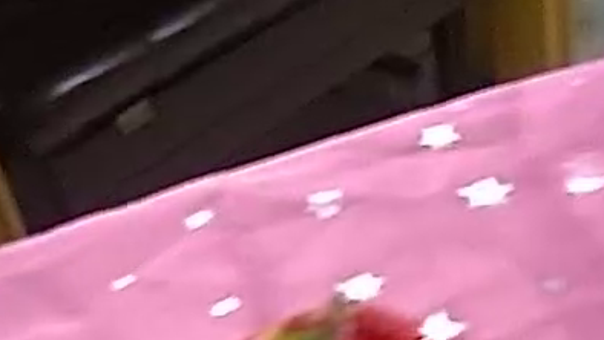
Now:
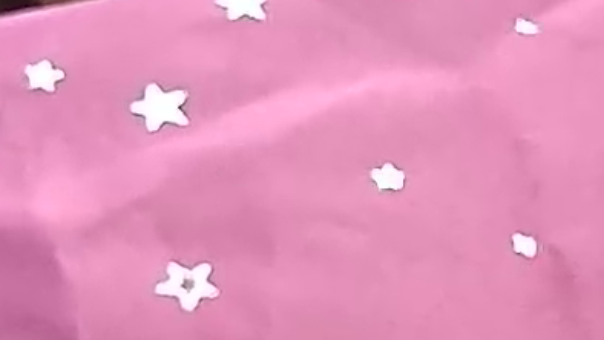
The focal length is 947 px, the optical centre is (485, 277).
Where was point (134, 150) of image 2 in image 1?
out of view
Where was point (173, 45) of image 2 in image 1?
out of view
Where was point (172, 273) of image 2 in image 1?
out of view
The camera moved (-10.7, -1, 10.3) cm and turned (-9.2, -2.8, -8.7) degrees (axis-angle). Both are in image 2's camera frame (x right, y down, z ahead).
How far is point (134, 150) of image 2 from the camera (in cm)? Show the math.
In image 1: out of view, so can't triangulate
Estimated depth ≈ 16.9 cm
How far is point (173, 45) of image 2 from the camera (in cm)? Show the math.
In image 1: out of view, so can't triangulate
Estimated depth ≈ 18.7 cm
